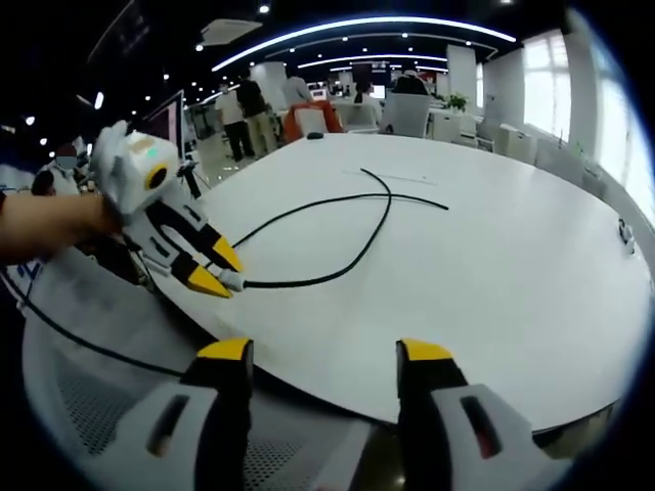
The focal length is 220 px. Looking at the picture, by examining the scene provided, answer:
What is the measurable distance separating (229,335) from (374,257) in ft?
0.836

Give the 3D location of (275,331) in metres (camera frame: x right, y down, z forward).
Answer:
(-0.068, 0.113, 0.266)

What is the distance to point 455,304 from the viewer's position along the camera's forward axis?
0.258 meters

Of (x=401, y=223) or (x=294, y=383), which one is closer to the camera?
(x=294, y=383)

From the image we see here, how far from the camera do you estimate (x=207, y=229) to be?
202 millimetres

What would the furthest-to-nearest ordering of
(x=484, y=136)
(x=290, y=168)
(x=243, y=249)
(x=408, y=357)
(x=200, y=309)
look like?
(x=484, y=136) → (x=290, y=168) → (x=243, y=249) → (x=200, y=309) → (x=408, y=357)

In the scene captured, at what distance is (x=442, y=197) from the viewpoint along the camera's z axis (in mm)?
474

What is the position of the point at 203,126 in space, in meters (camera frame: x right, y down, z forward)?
(-3.373, -3.282, 4.477)

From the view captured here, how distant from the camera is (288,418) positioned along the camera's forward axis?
0.574ft

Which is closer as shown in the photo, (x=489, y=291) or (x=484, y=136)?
(x=489, y=291)

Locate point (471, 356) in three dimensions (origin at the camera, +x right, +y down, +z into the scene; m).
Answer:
(0.177, 0.135, 0.196)

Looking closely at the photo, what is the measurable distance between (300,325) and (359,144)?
2.839 ft

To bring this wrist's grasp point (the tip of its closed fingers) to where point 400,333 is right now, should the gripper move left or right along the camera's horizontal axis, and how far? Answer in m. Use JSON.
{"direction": "right", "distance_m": 0.087}

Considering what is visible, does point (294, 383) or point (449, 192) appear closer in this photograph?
point (294, 383)

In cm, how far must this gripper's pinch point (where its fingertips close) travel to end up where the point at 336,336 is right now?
13.7

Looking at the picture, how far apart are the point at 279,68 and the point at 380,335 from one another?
673.9 centimetres

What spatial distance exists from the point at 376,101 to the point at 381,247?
2.525m

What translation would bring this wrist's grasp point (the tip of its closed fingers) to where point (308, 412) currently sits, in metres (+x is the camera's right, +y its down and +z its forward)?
(-0.024, 0.116, 0.055)

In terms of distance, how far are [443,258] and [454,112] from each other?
3.551 m

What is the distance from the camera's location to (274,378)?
21.7cm

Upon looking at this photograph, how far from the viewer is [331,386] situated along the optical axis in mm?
204

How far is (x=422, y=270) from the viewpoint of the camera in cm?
31.4

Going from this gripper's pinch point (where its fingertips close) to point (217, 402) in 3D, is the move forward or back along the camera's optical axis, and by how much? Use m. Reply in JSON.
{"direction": "back", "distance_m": 0.075}

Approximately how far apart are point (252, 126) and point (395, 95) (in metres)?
3.055

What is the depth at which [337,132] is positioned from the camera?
238.4 cm

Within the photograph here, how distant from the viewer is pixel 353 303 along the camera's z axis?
287 millimetres

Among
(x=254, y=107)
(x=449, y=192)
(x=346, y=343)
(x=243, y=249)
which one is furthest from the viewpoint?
(x=254, y=107)
